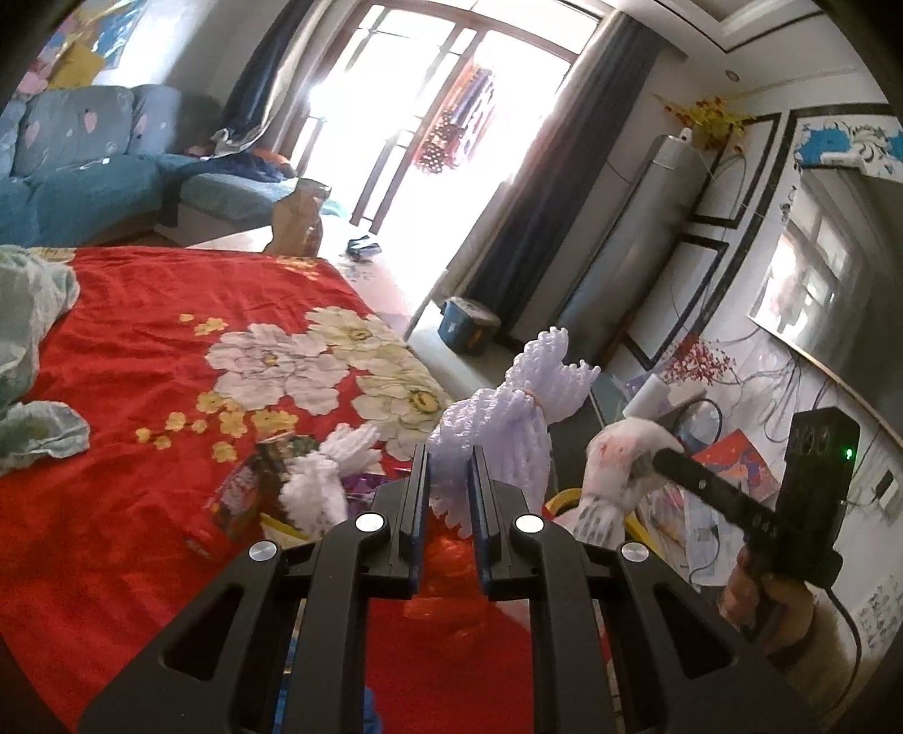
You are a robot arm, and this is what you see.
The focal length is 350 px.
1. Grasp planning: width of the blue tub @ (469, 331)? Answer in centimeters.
34.2 cm
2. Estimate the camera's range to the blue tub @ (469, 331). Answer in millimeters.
1940 mm
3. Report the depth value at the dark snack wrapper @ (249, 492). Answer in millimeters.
203 mm
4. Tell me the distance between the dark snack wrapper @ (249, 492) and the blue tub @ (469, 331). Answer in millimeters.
1782 mm
